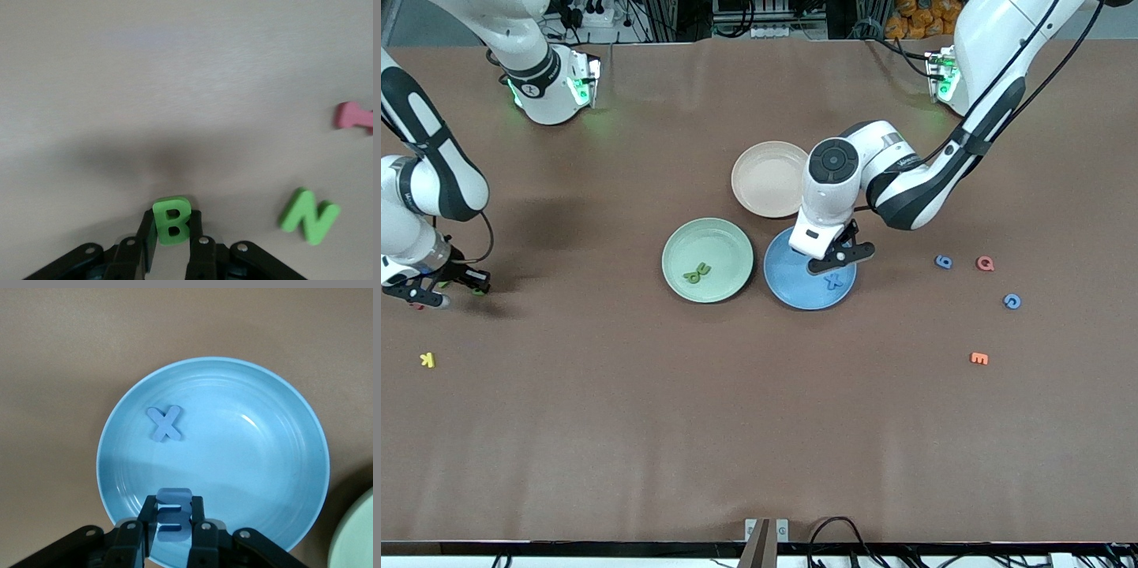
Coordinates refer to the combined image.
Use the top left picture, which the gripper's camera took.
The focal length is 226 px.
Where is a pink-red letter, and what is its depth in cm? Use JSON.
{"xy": [352, 116], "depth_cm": 14.3}
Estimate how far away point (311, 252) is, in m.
0.161
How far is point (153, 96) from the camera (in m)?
0.147
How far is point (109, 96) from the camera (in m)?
0.147
